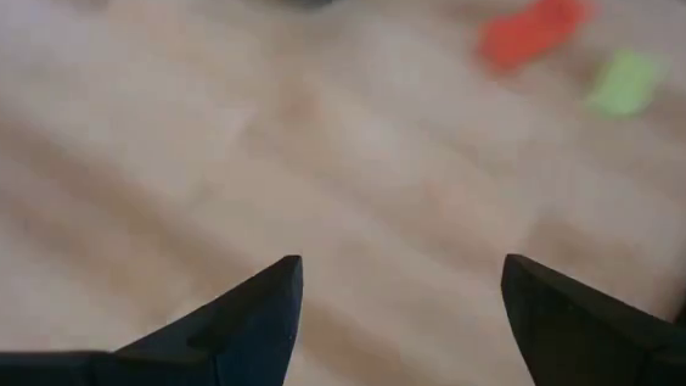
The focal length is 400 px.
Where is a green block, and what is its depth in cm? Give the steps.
Pixel: (625, 83)
Endpoints: (611, 116), (639, 53)
Size in pixels = sqrt((639 - 611)**2 + (116 - 53)**2) = 69 px
Physical size ~ 4.8 cm
Depth = focal length * physical size / size in pixels = 400 * 4.8 / 69 = 27.8 cm
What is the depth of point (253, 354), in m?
0.073
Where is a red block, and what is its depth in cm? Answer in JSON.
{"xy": [532, 28], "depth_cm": 26.5}
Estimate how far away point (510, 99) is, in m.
0.274
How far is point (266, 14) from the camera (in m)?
0.287
